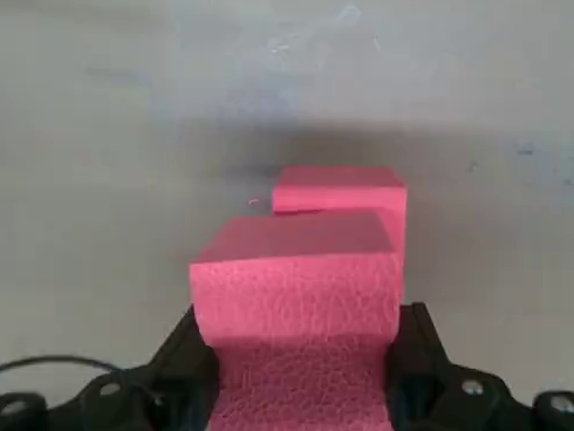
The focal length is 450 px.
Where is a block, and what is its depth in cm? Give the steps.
Pixel: (296, 292)
Edges: (204, 337), (397, 324)
Size in pixels = √((397 − 204)² + (337 − 324)²) = 193 px
Real size ≈ 4.9 cm
Distance from the camera = focal length × real size / size in pixels = 450 × 4.9 / 193 = 11.4 cm
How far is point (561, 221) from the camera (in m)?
0.273
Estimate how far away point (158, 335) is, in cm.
27.6
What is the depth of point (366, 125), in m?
0.258
